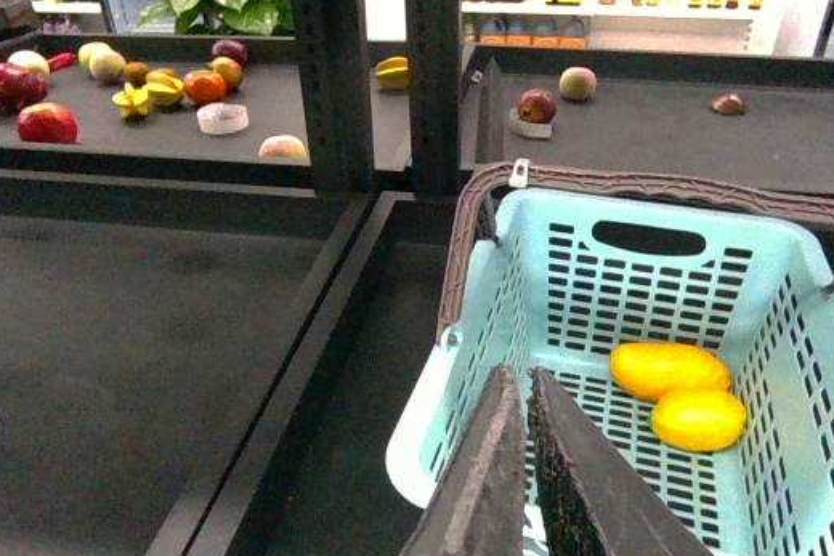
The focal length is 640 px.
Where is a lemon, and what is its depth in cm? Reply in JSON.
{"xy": [700, 419], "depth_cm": 58.1}
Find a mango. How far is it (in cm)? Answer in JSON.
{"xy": [671, 370], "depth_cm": 62.3}
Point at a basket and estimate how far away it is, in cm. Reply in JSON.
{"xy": [647, 282], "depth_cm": 64.8}
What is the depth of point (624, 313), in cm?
66.7
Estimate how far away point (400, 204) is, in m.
0.916
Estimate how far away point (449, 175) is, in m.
0.908
